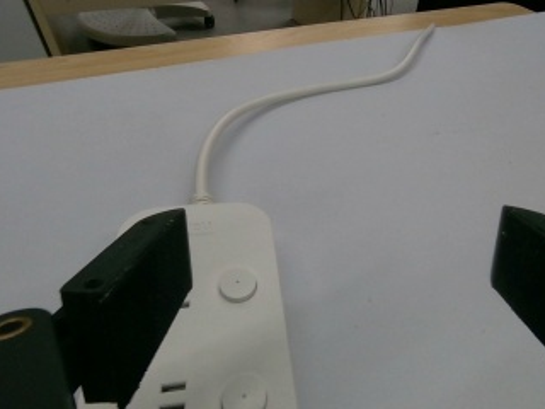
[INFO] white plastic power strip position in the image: (223, 314)
